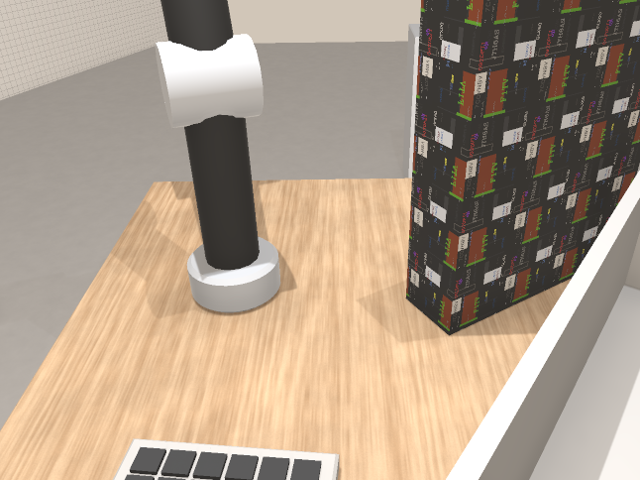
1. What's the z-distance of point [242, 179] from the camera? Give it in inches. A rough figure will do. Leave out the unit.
18
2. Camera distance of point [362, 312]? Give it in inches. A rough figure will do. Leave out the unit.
19
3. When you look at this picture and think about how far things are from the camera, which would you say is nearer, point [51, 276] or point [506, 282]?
point [506, 282]
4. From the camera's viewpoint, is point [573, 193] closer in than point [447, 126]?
No
